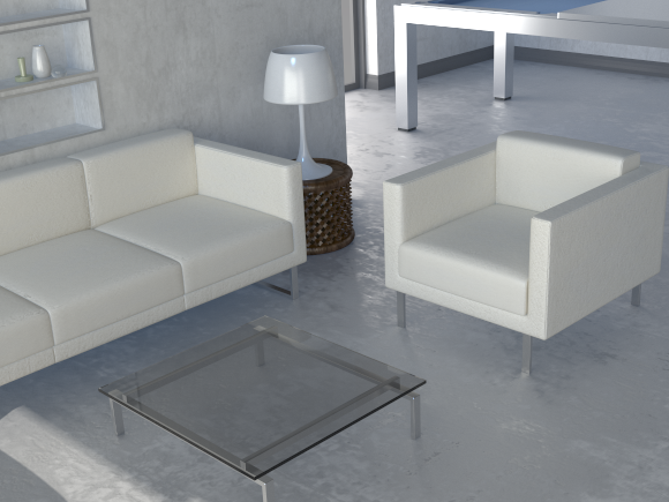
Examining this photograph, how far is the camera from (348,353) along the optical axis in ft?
11.3

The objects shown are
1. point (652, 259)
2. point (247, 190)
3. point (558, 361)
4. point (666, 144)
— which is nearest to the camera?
point (558, 361)

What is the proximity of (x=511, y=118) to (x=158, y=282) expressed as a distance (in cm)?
393

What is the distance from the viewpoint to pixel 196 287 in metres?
3.91

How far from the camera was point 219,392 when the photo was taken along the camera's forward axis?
3.23 meters

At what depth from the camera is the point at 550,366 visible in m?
3.71

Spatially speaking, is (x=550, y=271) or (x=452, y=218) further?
(x=452, y=218)

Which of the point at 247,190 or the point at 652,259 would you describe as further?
the point at 247,190

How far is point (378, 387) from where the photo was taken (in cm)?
322

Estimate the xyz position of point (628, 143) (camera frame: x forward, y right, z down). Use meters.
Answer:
(6.36, 1.81, -0.66)

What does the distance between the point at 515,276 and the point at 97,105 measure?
199cm

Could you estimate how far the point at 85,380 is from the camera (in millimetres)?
3751

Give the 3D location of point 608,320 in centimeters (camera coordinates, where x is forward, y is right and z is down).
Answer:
(405, 108, 27)

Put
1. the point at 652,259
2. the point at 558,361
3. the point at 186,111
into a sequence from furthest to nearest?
the point at 186,111
the point at 652,259
the point at 558,361

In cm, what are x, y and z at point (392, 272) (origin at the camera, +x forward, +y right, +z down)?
(398, 23, 9)

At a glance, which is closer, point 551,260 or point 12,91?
point 551,260

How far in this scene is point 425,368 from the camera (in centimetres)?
373

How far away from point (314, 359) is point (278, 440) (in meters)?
0.51

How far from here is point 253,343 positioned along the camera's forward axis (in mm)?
3552

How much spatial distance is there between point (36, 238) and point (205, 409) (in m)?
1.32

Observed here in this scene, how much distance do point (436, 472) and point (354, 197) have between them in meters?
2.69

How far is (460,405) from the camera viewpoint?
347 cm

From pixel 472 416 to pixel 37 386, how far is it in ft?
5.19
